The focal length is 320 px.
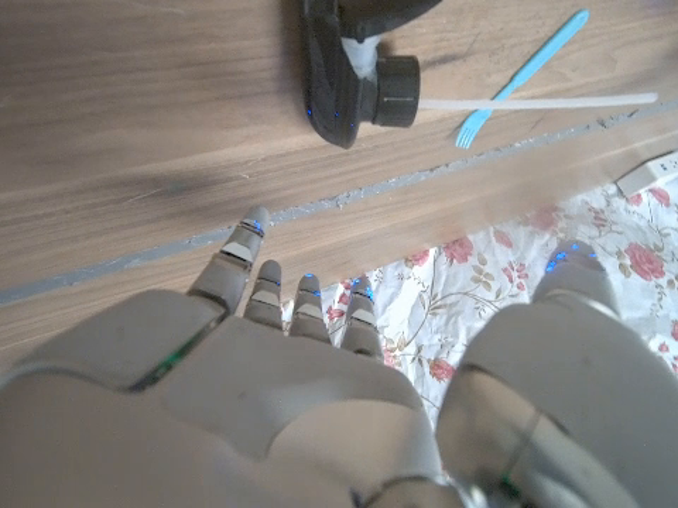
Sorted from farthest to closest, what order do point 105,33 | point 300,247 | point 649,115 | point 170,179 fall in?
point 649,115, point 300,247, point 170,179, point 105,33

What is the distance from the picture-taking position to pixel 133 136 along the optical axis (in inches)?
6.21

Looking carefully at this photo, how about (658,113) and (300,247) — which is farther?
(658,113)

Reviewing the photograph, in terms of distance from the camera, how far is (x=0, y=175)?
15.0 centimetres

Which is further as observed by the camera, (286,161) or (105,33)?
(286,161)

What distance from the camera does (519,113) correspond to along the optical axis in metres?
0.276

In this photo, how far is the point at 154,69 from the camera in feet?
0.444

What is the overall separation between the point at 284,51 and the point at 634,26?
0.887 feet

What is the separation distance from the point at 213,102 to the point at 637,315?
0.735 m

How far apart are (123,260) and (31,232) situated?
0.059 meters

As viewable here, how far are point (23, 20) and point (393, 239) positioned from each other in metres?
0.382

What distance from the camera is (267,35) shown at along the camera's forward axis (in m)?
0.140

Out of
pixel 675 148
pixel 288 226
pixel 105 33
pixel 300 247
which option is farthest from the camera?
pixel 675 148

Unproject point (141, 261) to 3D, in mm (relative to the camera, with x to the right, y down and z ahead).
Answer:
(-150, 6, 250)

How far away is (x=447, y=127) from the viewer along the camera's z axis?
25.2cm

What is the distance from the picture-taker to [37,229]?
0.606ft

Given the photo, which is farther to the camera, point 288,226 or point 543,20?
point 288,226

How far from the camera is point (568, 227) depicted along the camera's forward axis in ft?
2.056

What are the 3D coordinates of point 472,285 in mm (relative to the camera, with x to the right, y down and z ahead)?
(242, 54, 555)

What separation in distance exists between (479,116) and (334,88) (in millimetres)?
156

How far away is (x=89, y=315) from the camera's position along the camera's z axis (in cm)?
29.1

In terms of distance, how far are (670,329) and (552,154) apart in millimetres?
422

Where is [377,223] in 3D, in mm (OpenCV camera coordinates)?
(46, -33, 370)
